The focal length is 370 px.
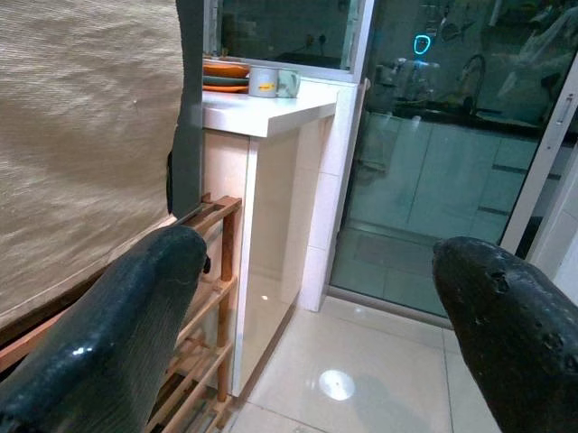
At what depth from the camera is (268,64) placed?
111.2cm

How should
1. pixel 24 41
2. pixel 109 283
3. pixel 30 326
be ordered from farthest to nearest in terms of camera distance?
pixel 30 326
pixel 24 41
pixel 109 283

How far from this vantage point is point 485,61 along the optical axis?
104.7 cm

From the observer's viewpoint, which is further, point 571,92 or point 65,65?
point 571,92

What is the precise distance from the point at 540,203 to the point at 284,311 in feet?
2.764

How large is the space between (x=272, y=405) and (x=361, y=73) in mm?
948

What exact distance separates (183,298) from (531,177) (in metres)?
1.246

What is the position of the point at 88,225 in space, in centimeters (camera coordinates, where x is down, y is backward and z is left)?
(1.4, -36.2, 20.1)

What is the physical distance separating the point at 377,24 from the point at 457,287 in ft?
3.832

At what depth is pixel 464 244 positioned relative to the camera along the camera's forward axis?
3.42 inches

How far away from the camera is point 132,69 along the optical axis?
0.362 meters

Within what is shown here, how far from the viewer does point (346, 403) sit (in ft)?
3.181

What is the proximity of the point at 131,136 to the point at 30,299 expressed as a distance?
7.23 inches

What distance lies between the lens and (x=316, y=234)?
119.6 cm

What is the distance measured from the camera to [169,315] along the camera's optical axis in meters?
0.079

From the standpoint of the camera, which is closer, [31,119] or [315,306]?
[31,119]

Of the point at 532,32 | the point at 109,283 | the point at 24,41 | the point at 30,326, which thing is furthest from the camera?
the point at 532,32

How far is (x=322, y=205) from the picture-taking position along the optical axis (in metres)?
1.158

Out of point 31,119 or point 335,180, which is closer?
point 31,119

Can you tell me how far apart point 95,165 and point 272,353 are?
2.897 ft

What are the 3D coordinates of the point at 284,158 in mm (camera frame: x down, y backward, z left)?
(-120, -811, 9)

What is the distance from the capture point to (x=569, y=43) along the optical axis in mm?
985

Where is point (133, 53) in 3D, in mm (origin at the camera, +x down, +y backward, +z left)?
(-158, -358, 155)
